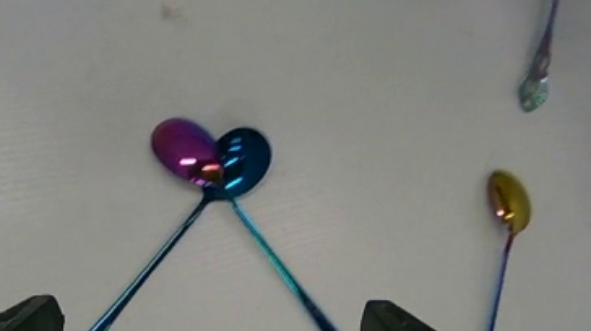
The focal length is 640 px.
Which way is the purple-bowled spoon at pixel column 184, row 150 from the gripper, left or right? Left
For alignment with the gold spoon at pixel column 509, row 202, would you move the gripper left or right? Right
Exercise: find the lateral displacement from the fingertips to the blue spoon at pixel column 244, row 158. 0.4 in to the right
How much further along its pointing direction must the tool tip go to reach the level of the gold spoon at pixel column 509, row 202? 9.8 in
